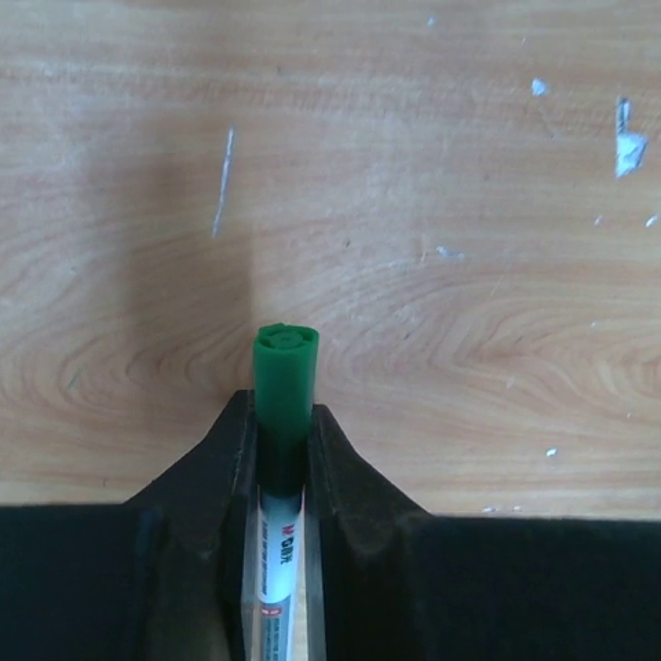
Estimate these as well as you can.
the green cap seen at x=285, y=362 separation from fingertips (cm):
3.6
